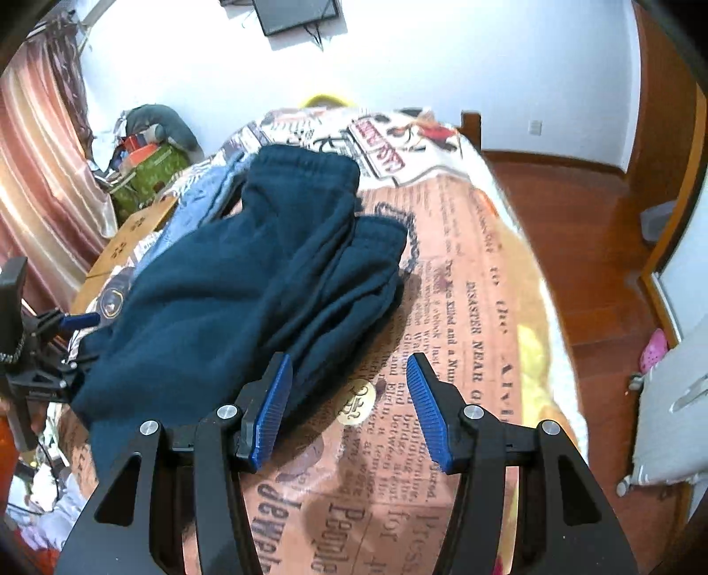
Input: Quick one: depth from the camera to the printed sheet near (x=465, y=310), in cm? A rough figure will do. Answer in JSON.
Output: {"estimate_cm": 24}
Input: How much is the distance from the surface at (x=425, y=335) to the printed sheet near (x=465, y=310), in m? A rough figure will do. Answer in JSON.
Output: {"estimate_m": 0.05}
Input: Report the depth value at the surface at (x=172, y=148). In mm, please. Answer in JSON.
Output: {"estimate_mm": 1363}
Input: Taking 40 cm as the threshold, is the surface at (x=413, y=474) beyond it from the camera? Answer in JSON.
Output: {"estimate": false}
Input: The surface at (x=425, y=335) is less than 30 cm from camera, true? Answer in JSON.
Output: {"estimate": true}
